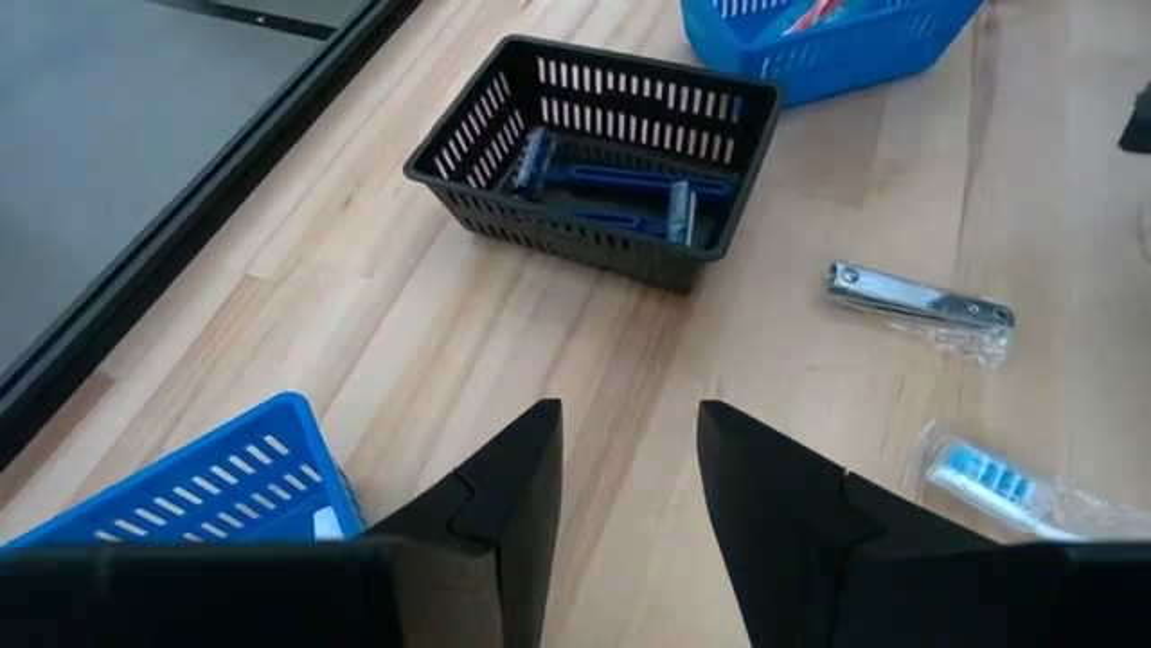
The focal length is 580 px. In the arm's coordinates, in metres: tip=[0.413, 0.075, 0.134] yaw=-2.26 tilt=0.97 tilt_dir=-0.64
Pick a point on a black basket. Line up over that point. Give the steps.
Black basket: pixel (594, 153)
Where the gripper would land: (638, 586)
Error right in the picture ≈ -0.011 m
Error up in the picture ≈ 0.229 m
Picture right, in the arm's axes = (cos(yaw), sin(yaw)) = (cos(-2.26), sin(-2.26)) = (-0.636, -0.772)
Picture up, in the arm's axes = (-sin(yaw), cos(yaw)) = (0.772, -0.636)
Move = error right · picture right + error up · picture up = -0.011 · (-0.636, -0.772) + 0.229 · (0.772, -0.636) = (0.184, -0.137) m
New position = tip + move = (0.413, 0.075) + (0.184, -0.137) = (0.597, -0.062) m
Distance to move = √(0.184² + (-0.137)²) = 0.229 m
Lined up before the move (within 0.02 m)? 0.229 ≥ 0.02, so no
